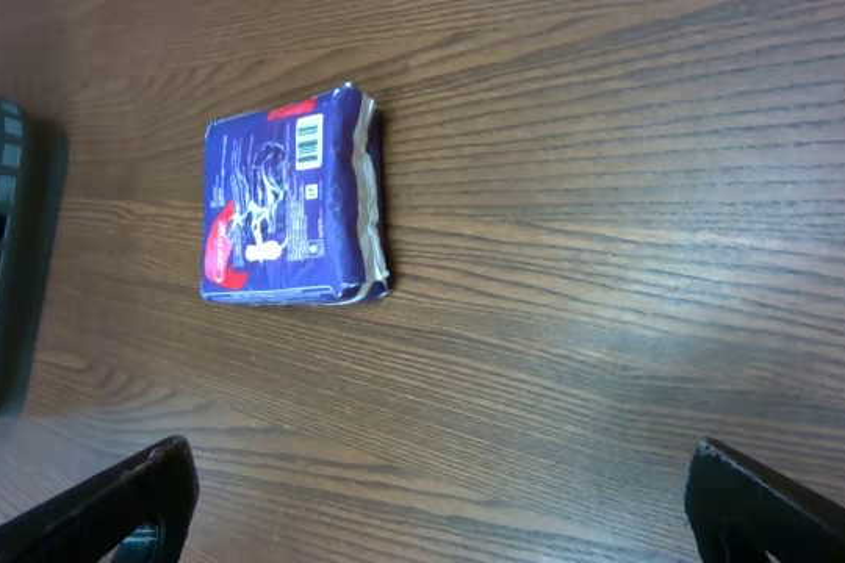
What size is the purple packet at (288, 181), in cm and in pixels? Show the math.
True size ≈ 12.1 cm
Edges: (284, 107), (296, 302)
Apparent size = √((296 - 284)² + (302 - 107)²) = 195 px
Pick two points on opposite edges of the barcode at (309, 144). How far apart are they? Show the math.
True size ≈ 3.2 cm
Edges: (309, 116), (309, 168)
Apparent size = 168 - 116 = 52 px
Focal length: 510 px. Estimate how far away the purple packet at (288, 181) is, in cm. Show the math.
Distance from the camera = focal length · true size / apparent size = 510 · 12.1 / 195 = 31.6 cm
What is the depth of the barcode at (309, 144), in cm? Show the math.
Distance from the camera = focal length · true size / apparent size = 510 · 3.2 / 52 = 31.4 cm
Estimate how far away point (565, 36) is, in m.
0.293
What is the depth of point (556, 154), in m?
0.292
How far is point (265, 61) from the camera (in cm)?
40.7
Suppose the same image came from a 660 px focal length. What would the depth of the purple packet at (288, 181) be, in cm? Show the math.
Distance from the camera = focal length · true size / apparent size = 660 · 12.1 / 195 = 41.0 cm
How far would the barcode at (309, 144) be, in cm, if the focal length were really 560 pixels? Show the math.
Distance from the camera = focal length · true size / apparent size = 560 · 3.2 / 52 = 34.5 cm
